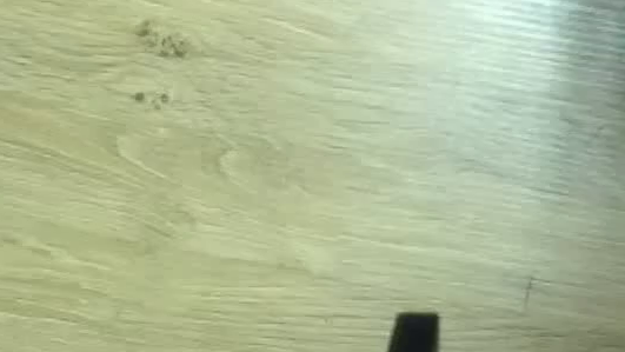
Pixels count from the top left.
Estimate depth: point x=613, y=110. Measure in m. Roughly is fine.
0.38m.
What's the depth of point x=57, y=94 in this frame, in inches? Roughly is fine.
18in.
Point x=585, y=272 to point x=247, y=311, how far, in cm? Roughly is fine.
16cm.
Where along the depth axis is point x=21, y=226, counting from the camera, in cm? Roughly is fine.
46cm.
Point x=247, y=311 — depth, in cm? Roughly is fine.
43cm.
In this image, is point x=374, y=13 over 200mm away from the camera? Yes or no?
Yes.
